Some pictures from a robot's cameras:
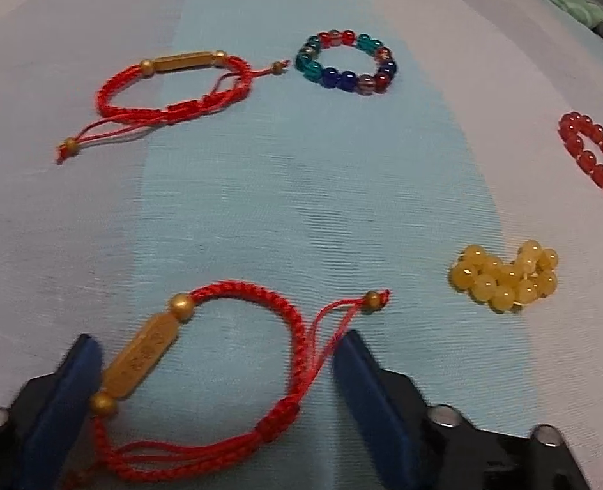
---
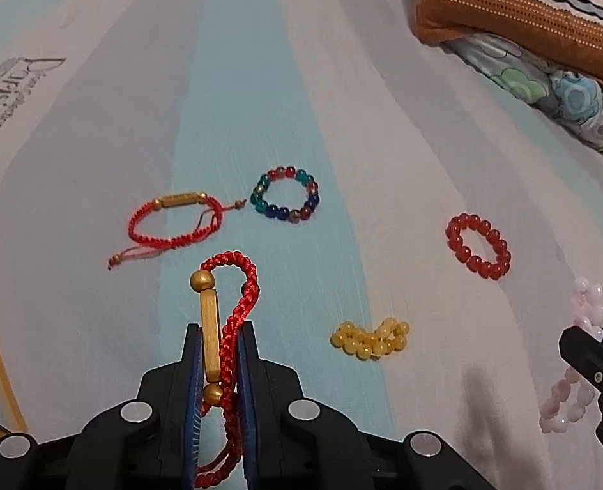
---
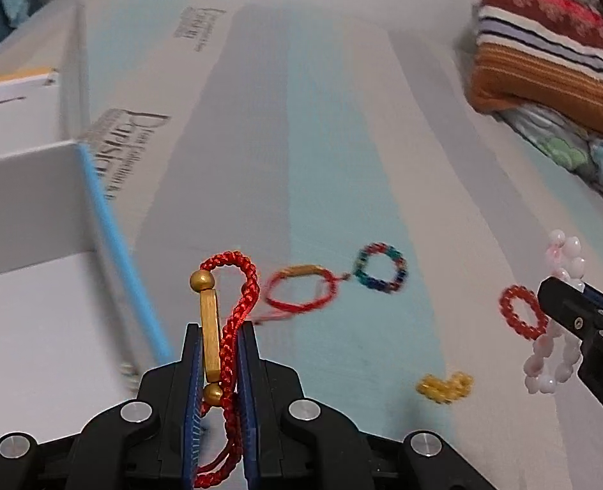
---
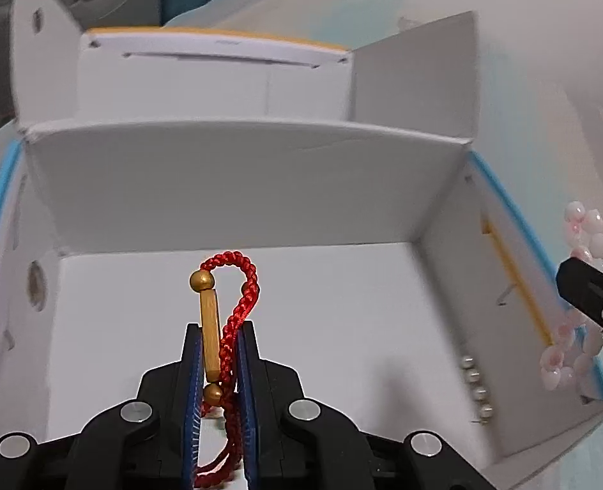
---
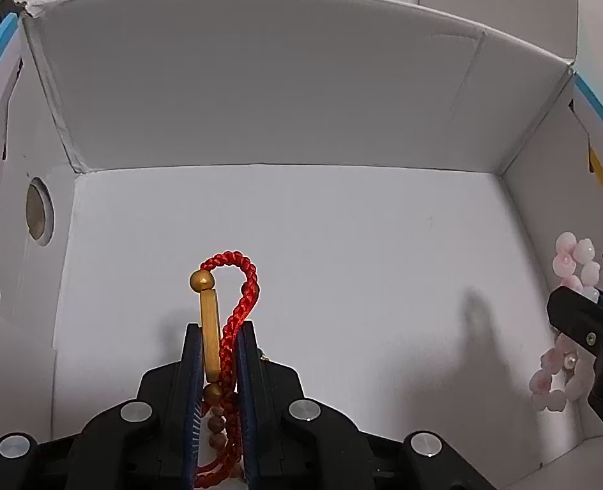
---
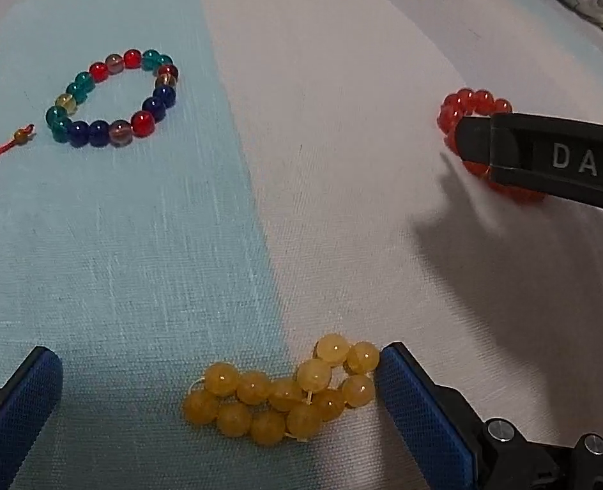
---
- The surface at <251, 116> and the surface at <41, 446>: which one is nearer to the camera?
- the surface at <41, 446>
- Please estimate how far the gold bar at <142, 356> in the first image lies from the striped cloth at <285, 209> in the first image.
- 2.8 inches
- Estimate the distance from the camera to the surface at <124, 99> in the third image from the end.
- 15.7 inches
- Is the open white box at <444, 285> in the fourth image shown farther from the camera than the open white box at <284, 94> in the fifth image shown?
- yes
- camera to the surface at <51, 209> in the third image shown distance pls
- 10.8 inches
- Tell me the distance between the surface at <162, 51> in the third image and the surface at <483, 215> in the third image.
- 27.5 inches
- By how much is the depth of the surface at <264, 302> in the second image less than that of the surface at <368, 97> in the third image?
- 19.6 inches
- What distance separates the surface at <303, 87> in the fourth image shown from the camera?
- 18.6 inches
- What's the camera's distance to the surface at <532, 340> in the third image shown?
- 15.5 inches
